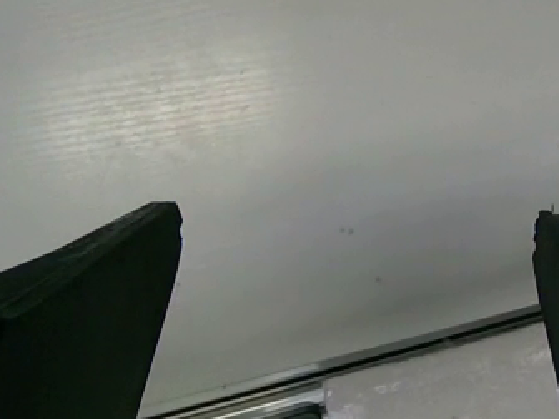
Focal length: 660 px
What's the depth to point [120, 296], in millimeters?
123 mm
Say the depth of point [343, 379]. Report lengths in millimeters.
451 mm
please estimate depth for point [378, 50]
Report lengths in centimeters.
43.2 cm
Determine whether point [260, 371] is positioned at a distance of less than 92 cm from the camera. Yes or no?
Yes
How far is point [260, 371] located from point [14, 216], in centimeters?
18.7 cm
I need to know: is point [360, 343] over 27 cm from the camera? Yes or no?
Yes
